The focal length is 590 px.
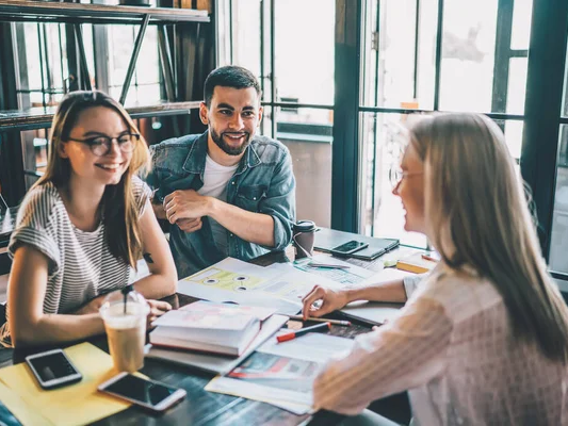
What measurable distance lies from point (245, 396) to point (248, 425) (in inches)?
3.3

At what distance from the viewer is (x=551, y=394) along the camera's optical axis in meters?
0.97

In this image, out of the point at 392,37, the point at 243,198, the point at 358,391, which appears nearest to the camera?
the point at 358,391

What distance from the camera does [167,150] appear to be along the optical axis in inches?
85.8

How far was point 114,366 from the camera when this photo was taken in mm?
1132

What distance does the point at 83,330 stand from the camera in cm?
126

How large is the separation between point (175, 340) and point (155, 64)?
2.59 metres

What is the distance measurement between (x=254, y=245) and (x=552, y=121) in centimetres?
117

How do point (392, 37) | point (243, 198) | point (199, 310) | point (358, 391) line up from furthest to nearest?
point (392, 37) → point (243, 198) → point (199, 310) → point (358, 391)

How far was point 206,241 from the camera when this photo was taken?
6.92ft

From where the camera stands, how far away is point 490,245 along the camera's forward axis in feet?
3.11

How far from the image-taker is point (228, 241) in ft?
6.78

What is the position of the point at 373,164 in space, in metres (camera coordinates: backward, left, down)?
(-2.78, -0.42, -0.23)

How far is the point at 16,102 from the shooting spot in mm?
3856

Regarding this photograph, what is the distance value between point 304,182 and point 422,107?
0.79m

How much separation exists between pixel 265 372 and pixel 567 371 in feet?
1.74

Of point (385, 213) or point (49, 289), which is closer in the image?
point (49, 289)

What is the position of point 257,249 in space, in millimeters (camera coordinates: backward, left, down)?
(-2157, 97, 134)

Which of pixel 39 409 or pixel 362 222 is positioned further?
pixel 362 222

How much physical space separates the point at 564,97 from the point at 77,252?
179 cm

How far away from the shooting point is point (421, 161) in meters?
1.01

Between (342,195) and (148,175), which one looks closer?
(148,175)

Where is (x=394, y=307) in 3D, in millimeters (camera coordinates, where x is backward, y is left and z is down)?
(-1434, -268, 228)
